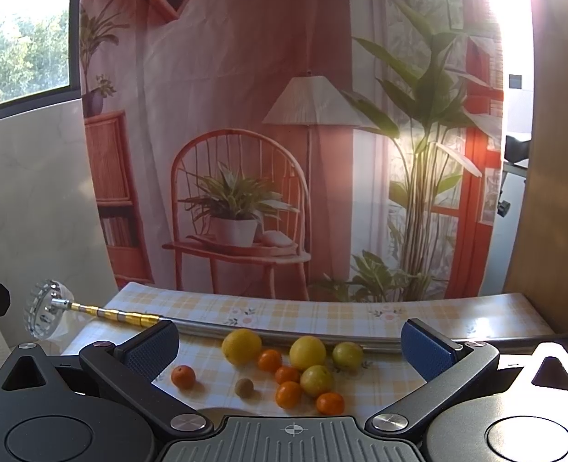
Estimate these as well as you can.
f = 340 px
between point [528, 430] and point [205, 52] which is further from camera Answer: point [205, 52]
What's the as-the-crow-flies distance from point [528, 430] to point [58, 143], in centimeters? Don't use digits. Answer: one hundred forty-six centimetres
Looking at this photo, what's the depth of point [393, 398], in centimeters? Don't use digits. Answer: forty-three centimetres
